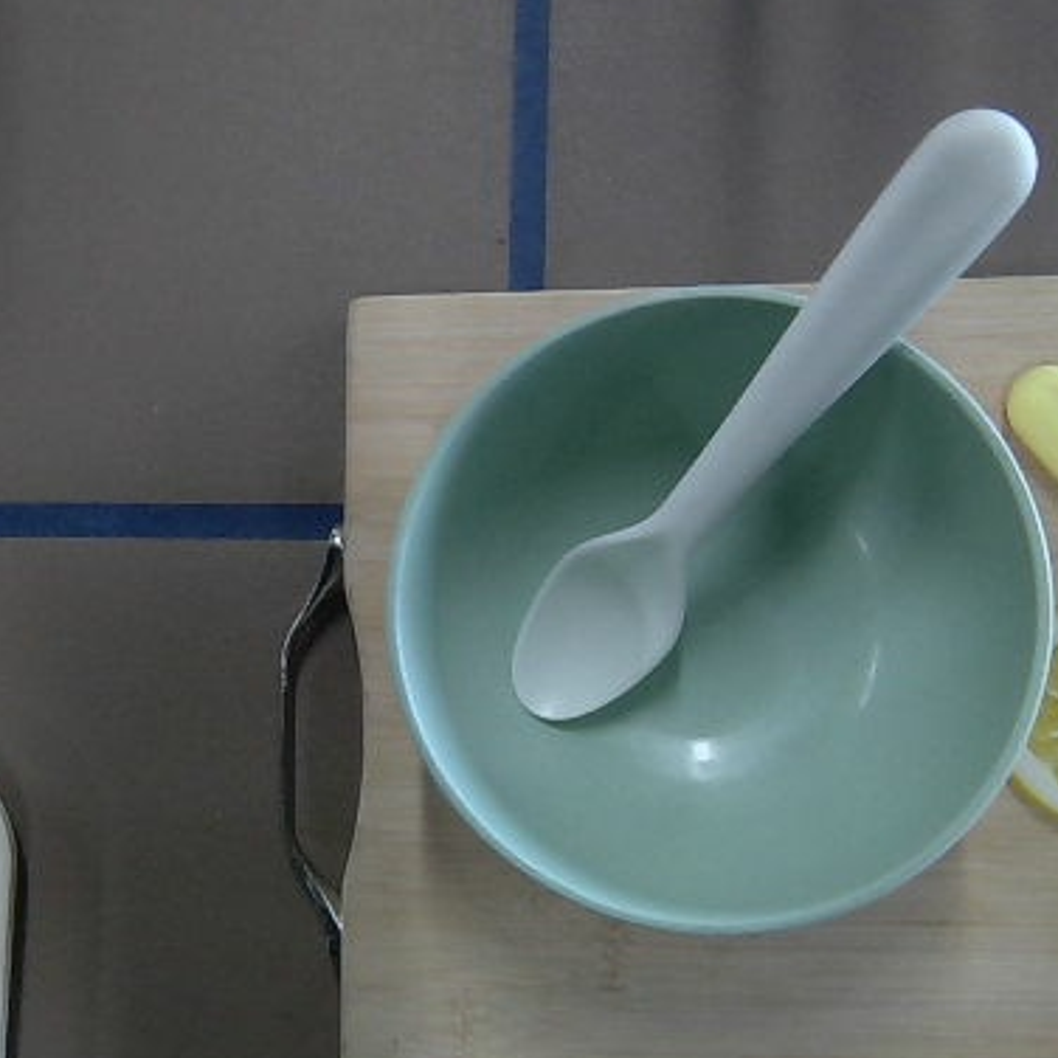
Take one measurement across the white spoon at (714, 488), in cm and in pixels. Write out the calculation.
Physical size ≈ 16.1 cm
Edge pixels: (526, 707), (1025, 130)
Apparent size = √((1025 - 526)² + (707 - 130)²) = 763 px
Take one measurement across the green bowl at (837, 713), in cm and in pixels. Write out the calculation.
Physical size ≈ 13.5 cm
Edge pixels: (721, 291), (721, 932)
Apparent size = 932 - 291 = 641 px
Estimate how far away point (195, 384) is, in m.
0.376
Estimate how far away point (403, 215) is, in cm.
37.2
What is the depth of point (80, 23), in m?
0.385
